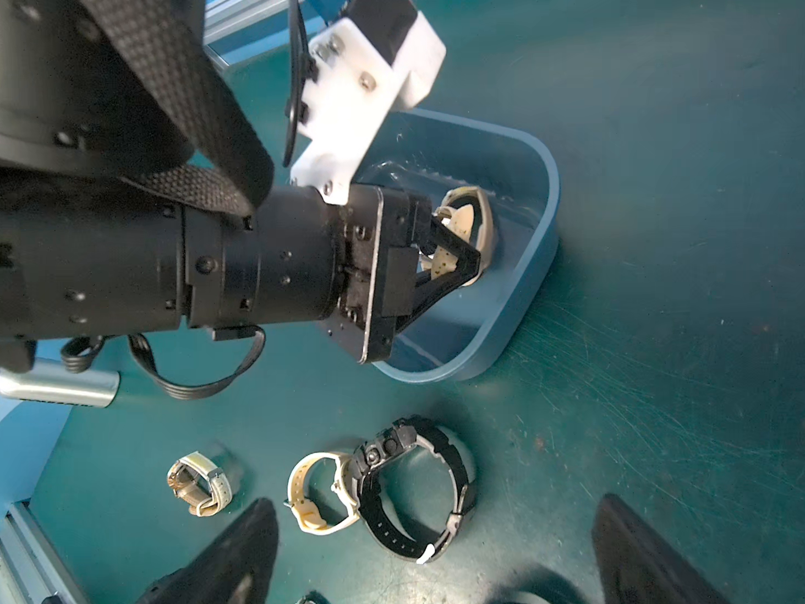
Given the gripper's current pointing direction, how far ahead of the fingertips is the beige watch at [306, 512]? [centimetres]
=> 13.5 cm ahead.
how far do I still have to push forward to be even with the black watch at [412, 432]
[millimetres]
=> 117 mm along the approach axis.
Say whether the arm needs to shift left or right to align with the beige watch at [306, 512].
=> left
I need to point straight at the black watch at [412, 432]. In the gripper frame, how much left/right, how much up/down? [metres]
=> Move 0.013 m to the left and 0.076 m down.
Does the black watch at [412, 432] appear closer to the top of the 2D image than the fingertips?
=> Yes.
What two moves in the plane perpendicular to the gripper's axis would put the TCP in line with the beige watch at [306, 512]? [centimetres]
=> To center the beige watch at [306, 512] on the tool axis, the gripper moves 9.8 cm to the left and 17.0 cm down.
